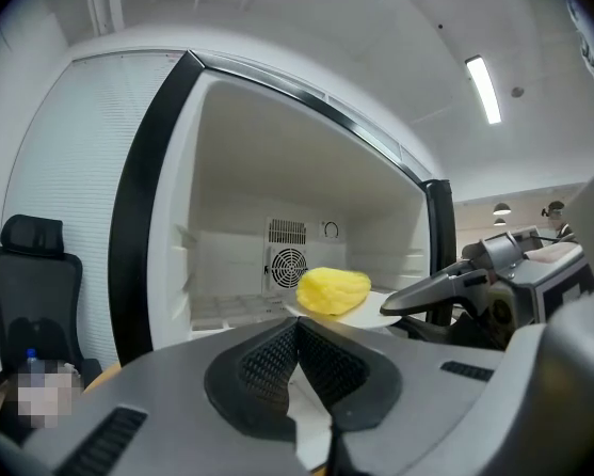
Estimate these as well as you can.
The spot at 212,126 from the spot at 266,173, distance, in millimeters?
98 millimeters
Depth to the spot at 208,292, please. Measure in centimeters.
23.8 centimeters
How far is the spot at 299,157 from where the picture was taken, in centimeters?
16.9 centimeters
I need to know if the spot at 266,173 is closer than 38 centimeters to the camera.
yep
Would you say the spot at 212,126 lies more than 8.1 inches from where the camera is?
nope
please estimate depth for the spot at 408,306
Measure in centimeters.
12.2 centimeters
